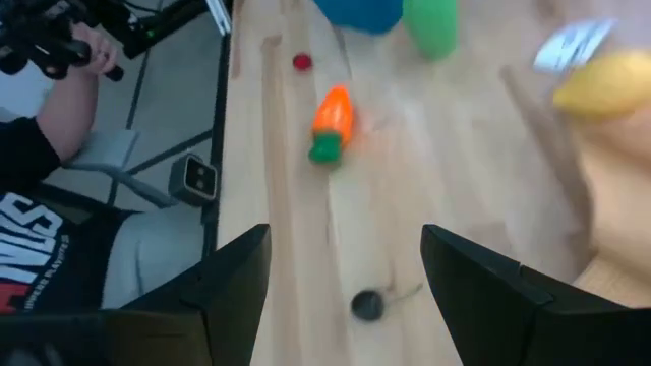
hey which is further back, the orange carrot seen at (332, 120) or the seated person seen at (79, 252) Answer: the seated person
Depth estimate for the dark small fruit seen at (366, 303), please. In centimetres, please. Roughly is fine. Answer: about 25 centimetres
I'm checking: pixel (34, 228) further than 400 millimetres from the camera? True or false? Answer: true
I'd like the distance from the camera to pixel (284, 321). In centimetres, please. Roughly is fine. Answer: about 29 centimetres
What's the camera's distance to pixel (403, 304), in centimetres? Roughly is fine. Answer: about 25 centimetres
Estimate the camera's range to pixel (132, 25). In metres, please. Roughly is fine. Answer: about 0.66 metres
